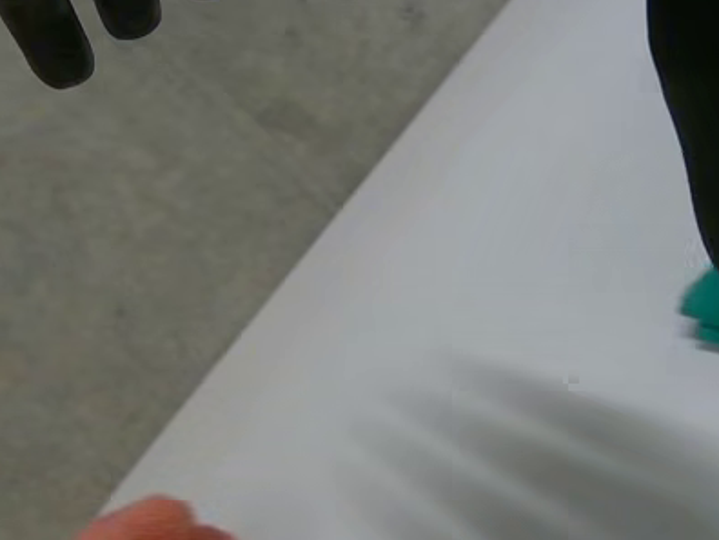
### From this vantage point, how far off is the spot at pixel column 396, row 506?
322 millimeters

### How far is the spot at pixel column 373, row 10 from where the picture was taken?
720 millimeters

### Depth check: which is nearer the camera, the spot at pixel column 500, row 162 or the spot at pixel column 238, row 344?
The spot at pixel column 500, row 162

